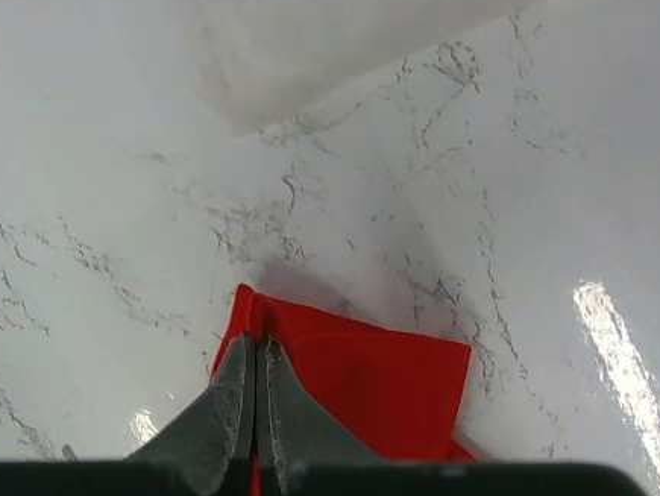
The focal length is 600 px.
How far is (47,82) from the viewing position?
25.6 cm

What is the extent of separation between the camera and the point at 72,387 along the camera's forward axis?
266mm

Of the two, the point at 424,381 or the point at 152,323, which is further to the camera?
the point at 152,323

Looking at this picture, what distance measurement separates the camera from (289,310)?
226 mm

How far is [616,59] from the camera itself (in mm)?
195

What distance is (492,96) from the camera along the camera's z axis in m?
0.20

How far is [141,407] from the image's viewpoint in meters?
0.26

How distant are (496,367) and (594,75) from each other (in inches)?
3.94

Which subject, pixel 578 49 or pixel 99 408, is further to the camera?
pixel 99 408

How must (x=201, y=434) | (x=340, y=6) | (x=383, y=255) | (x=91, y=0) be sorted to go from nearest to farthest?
(x=201, y=434) → (x=340, y=6) → (x=383, y=255) → (x=91, y=0)

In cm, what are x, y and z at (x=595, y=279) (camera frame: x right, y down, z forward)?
(8.5, 1.1, 20.1)

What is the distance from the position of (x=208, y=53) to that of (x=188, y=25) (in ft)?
0.04

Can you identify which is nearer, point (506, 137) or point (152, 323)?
point (506, 137)

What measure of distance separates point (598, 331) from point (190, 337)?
0.15 metres

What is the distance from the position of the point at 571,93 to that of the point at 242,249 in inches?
5.02

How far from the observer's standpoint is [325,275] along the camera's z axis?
227 mm

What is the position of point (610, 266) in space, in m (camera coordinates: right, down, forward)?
(0.089, 0.006, 0.199)

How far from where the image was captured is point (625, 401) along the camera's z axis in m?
0.20

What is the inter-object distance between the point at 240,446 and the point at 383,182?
149mm

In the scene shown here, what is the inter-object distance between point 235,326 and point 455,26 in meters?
0.14

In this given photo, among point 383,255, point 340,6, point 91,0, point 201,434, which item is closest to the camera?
point 201,434

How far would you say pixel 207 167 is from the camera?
0.24 meters

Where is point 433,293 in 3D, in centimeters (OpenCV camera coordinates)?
(3.6, 1.6, 21.6)
